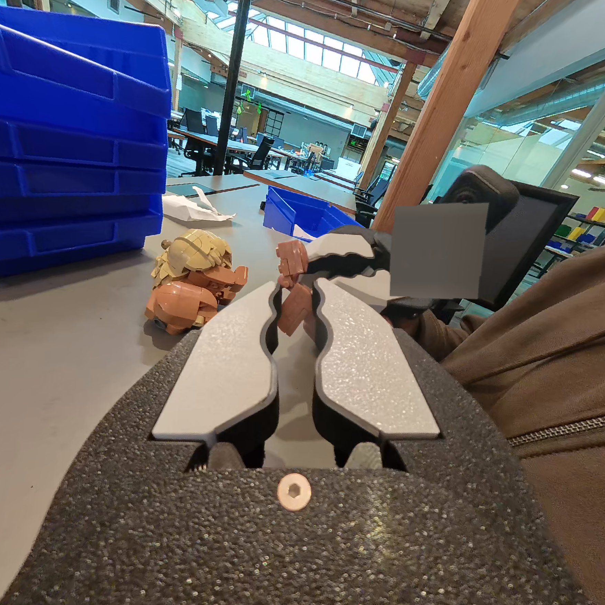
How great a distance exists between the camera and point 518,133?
374.6 centimetres

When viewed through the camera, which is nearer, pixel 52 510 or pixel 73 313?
pixel 52 510

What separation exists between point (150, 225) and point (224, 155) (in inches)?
51.72

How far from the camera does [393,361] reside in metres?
0.082

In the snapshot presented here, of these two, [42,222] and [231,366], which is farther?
[42,222]

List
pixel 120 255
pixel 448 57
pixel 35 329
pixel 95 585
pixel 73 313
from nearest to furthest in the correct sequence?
pixel 95 585 → pixel 35 329 → pixel 73 313 → pixel 120 255 → pixel 448 57

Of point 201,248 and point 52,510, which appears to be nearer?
point 52,510

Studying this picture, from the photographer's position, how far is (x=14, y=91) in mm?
182

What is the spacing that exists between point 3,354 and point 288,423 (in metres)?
0.196

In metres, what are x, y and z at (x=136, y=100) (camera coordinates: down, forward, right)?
(-0.186, 0.254, -0.153)

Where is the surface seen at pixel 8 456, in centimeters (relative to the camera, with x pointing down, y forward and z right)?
(7.7, 13.4, -14.6)

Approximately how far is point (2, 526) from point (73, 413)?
5.6cm

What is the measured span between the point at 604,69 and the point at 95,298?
4.968 m

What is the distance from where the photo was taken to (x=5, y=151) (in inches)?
7.42

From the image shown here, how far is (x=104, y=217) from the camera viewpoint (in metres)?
0.279

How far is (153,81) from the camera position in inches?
11.16

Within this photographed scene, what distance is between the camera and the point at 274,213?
2.451 ft

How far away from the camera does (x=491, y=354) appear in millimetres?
248

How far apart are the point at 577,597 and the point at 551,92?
5547 millimetres

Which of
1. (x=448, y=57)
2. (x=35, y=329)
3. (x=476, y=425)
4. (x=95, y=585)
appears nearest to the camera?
(x=95, y=585)

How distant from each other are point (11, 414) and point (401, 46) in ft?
21.877

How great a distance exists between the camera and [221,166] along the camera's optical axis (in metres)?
1.463

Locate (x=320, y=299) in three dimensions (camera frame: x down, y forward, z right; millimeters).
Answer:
(-1, 113, 7)
